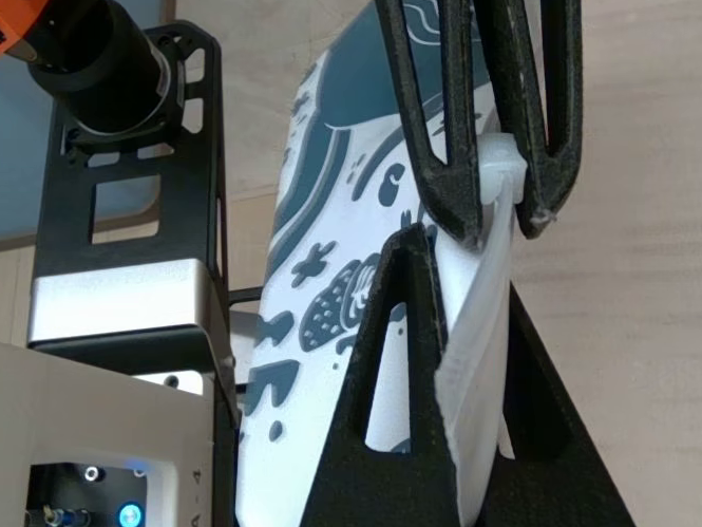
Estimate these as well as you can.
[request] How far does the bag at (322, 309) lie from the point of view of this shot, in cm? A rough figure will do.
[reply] 14 centimeters
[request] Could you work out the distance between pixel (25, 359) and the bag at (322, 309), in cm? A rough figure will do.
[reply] 21 centimeters
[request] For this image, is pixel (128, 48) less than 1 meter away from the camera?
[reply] yep
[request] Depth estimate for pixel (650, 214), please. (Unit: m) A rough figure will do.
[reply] 0.28 meters
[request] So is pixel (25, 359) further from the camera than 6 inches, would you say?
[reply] yep
